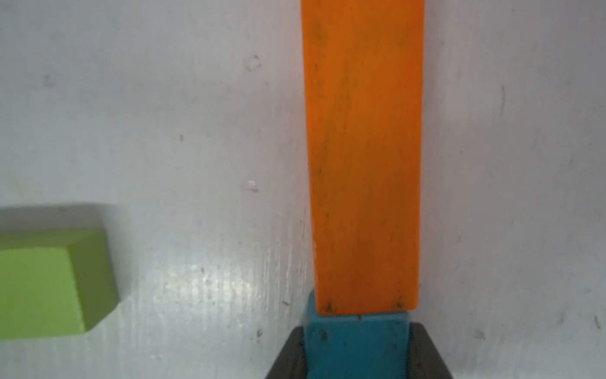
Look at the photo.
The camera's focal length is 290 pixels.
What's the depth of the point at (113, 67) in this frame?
It's 3.2 inches away.

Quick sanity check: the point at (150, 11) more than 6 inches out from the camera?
no

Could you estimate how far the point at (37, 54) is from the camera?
That's 3.2 inches.

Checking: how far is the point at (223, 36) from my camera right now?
3.1 inches.

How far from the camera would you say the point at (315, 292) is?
I'd estimate 3.4 inches.

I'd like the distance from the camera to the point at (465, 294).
That's 3.7 inches.

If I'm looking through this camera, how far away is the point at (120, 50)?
Roughly 3.2 inches from the viewpoint.

